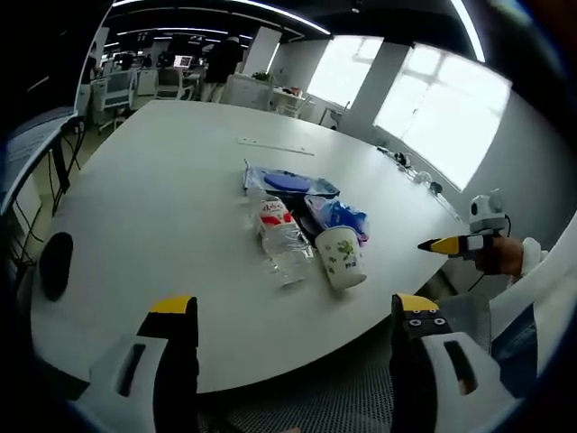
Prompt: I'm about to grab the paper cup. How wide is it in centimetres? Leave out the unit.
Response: 5.8

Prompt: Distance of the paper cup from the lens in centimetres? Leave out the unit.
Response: 27.5

